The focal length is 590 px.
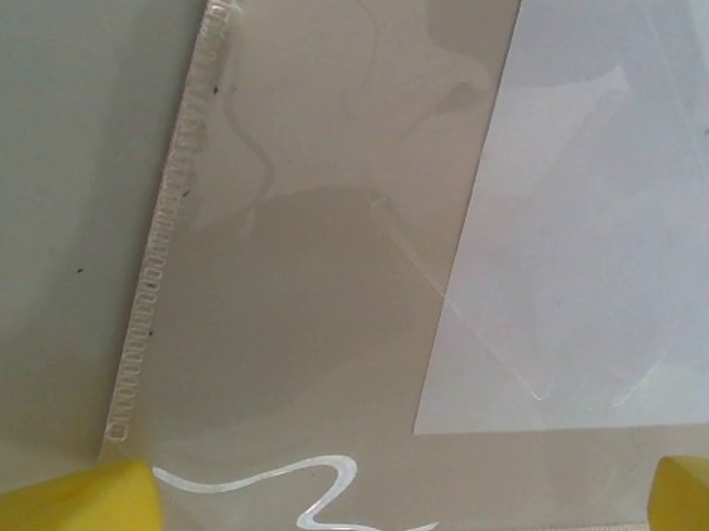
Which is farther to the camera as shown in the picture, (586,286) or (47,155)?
(586,286)

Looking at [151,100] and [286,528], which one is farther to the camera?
[286,528]

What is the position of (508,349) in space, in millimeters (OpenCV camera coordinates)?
(34, 19, 129)

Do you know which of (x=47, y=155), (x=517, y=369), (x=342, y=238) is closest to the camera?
(x=47, y=155)

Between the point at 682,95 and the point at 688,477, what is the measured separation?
0.09 meters

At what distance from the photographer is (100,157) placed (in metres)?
0.09

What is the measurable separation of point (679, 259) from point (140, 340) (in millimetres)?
124

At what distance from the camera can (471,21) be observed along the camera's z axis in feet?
0.34

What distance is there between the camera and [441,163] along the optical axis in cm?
10.9

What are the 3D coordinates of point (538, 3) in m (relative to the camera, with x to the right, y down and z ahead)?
(0.034, -0.048, 0.107)

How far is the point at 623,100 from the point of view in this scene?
120 millimetres

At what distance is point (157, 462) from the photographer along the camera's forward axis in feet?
0.35

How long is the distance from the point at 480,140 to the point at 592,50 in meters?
0.03

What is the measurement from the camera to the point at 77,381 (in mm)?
98

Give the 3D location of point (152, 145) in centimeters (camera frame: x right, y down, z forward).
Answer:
(-3.0, -1.8, 9.1)

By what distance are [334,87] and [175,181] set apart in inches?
1.17

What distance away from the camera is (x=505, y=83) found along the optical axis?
10.9 centimetres

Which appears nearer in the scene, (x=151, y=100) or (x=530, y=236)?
(x=151, y=100)

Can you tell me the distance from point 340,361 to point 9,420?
55 millimetres

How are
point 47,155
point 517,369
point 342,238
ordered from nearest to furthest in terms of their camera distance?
point 47,155 → point 342,238 → point 517,369

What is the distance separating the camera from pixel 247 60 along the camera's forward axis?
92mm

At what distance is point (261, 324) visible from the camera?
0.348 feet
